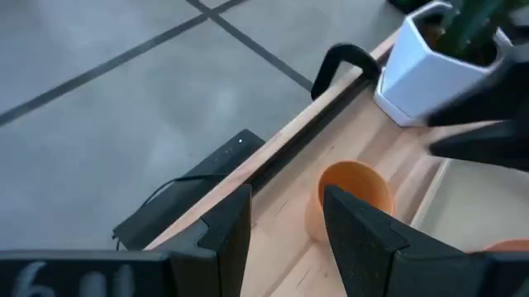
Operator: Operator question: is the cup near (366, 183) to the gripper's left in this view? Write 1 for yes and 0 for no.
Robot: 0
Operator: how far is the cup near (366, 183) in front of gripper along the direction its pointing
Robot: Looks like 15.5 cm.
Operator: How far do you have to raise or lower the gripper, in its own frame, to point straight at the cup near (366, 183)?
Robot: Move the gripper 7.2 cm down.
